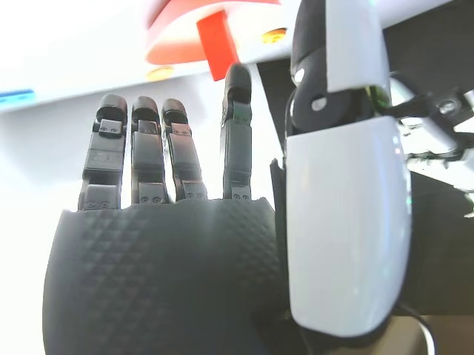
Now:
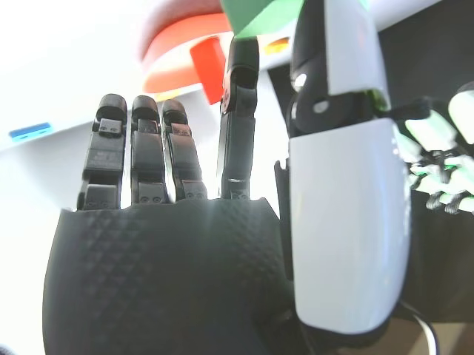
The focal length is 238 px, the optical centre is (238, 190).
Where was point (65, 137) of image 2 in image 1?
[49, 111]
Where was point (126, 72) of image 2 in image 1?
[128, 39]
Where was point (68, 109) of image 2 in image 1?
[59, 75]
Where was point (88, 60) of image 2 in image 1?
[95, 17]
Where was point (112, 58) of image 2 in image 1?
[119, 20]
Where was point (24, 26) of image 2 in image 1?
out of view
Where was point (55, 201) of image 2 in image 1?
[35, 181]
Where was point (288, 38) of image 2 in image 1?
[286, 29]
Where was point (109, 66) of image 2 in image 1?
[114, 29]
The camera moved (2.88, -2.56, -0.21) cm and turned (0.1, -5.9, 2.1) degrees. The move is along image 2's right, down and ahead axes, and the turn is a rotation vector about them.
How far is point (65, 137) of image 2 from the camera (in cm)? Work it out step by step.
In image 1: (49, 111)
Lens distortion: too large to triangulate
Estimated depth ~ 39.9 cm
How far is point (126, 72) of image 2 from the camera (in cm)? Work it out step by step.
In image 1: (128, 39)
Lens distortion: too large to triangulate
Estimated depth ~ 26.8 cm
